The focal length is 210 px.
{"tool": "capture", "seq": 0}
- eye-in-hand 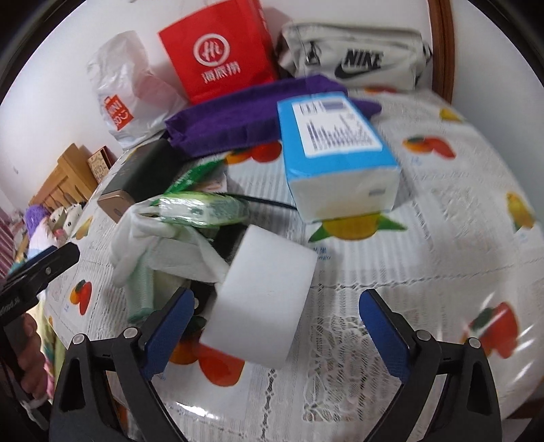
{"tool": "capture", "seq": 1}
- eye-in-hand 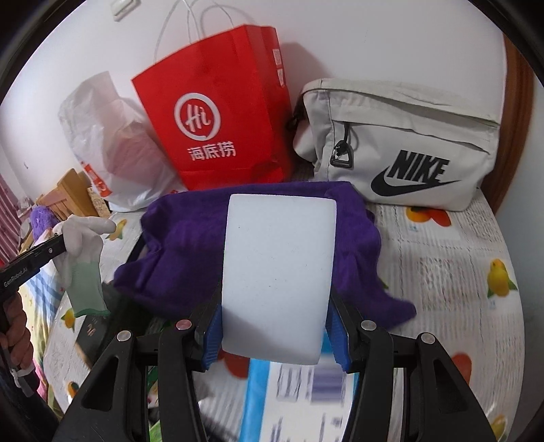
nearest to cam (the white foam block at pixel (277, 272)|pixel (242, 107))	The white foam block at pixel (277, 272)
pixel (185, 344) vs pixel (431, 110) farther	Pixel (431, 110)
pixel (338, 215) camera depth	248 mm
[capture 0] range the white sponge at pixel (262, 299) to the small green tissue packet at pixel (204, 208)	73 mm
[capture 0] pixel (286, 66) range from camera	373 mm
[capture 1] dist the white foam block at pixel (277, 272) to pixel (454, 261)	273 mm
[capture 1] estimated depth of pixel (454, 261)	208 mm
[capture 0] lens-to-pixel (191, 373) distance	128 mm
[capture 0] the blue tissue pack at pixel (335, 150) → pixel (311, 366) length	157 mm
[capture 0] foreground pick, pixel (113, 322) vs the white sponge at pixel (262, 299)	The white sponge at pixel (262, 299)
